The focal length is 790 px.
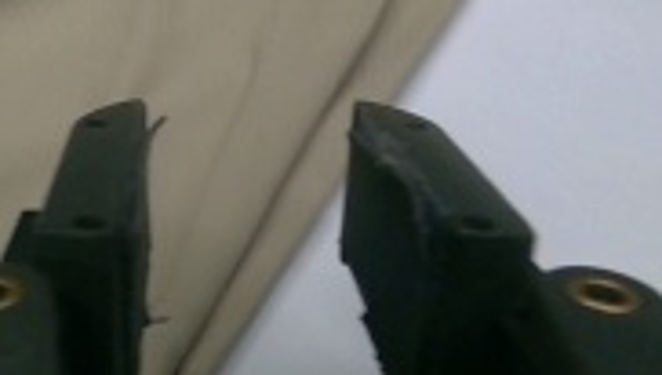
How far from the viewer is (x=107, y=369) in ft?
0.254

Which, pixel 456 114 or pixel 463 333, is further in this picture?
pixel 456 114

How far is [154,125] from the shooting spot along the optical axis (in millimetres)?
170

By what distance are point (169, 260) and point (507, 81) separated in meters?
0.088

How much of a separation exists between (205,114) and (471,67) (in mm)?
63

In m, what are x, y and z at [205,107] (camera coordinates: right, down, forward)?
(-0.028, -0.018, 0.176)

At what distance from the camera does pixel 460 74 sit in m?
0.188

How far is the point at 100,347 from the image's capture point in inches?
3.01

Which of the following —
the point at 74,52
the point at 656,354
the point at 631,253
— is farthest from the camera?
the point at 74,52

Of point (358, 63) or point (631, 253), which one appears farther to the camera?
point (358, 63)

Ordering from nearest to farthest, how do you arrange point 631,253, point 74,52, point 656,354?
1. point 656,354
2. point 631,253
3. point 74,52

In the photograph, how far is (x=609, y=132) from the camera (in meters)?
0.180

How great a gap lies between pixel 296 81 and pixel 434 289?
0.110 metres

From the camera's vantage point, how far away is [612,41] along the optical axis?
198mm

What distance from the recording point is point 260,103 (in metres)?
0.178

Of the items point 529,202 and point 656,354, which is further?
point 529,202

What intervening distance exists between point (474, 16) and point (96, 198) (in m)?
0.142

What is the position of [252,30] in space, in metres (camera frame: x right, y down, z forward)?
(-0.019, -0.039, 0.193)

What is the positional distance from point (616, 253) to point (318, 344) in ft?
0.197

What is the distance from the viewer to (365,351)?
14.3 cm

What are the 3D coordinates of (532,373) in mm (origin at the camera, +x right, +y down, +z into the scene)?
(17, 16, 73)

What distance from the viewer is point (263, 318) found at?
0.145m
